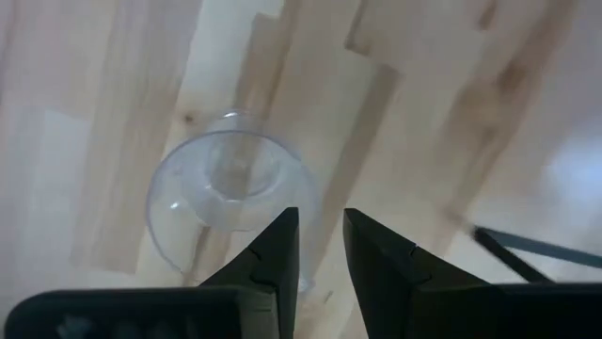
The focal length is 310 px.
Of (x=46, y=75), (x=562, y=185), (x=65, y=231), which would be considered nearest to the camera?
(x=46, y=75)

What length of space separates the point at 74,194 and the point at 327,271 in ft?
0.608

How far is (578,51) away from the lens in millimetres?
214

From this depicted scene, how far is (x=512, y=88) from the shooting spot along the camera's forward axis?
0.216m

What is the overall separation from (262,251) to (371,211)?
17.2 cm

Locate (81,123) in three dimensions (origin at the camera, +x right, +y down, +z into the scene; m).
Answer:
(-0.132, -0.027, 0.183)

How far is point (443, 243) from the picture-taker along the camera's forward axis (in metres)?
0.251

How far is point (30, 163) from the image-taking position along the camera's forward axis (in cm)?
18.6

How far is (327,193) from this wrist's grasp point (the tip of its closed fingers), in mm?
112

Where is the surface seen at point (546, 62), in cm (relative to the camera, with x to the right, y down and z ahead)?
(17.4, -7.5, 21.4)

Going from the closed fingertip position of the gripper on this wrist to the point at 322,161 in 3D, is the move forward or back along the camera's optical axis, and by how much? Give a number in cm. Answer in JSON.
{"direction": "forward", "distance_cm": 10.3}

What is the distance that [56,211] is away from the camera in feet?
0.648

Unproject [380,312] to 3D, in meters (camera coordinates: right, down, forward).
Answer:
(0.020, 0.036, 0.076)

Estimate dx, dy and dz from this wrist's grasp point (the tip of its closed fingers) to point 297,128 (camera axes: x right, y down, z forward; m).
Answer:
(-0.012, -0.045, 0.093)

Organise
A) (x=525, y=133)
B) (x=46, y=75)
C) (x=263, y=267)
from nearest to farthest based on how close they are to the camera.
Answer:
(x=263, y=267) < (x=46, y=75) < (x=525, y=133)

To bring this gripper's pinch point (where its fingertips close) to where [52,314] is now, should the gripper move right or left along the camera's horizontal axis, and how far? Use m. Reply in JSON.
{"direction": "left", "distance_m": 0.038}

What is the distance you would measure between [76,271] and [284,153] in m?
0.168

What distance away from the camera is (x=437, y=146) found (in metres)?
0.222

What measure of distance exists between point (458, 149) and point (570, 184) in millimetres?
113

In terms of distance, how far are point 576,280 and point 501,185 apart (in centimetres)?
14.3

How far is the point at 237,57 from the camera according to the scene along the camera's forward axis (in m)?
0.184

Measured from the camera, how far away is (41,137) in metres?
0.182

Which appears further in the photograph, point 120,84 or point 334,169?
point 334,169

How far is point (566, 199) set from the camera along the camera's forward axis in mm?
255

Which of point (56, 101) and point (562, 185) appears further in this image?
point (562, 185)

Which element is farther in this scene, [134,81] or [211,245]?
[211,245]

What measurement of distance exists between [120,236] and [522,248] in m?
0.322
